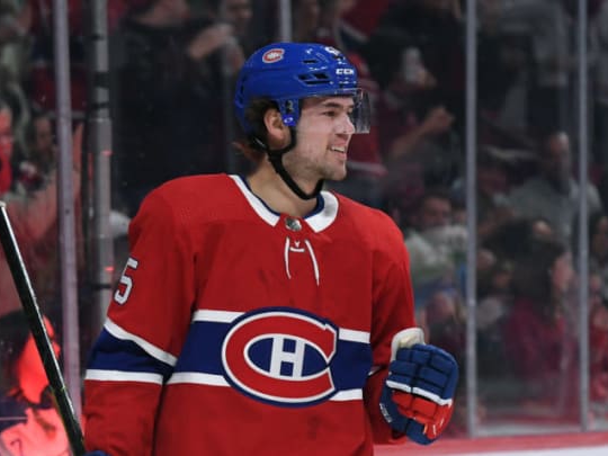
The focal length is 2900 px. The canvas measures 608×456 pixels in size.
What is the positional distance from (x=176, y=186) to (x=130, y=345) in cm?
35

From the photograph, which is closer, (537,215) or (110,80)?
(110,80)

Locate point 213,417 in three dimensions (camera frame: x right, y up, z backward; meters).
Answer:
(-0.18, -0.37, -5.63)

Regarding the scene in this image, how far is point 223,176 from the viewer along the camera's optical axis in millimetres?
5837

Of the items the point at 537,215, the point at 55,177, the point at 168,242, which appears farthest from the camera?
the point at 537,215

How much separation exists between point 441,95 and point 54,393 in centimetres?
865

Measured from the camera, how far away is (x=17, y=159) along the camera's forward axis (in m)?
11.7

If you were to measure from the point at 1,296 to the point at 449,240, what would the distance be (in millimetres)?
3417

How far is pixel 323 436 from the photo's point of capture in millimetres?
5766

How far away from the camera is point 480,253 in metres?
14.8

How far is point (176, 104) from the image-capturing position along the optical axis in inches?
501

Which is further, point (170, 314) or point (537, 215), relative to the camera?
point (537, 215)

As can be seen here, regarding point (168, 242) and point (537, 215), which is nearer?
point (168, 242)

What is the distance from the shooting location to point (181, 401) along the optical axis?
5.64 metres

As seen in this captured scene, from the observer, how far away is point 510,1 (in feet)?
48.9

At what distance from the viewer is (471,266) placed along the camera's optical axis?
14.7m

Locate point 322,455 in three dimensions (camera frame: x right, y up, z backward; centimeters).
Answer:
(4, -45, -578)

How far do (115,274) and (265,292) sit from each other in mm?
6618

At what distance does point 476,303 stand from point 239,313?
363 inches

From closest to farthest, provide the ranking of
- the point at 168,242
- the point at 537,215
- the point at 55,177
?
1. the point at 168,242
2. the point at 55,177
3. the point at 537,215

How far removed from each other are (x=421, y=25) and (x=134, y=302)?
29.2 feet

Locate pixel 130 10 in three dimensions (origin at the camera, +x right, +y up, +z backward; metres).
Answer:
(-0.74, 0.93, -12.39)

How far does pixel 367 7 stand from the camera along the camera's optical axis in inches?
550
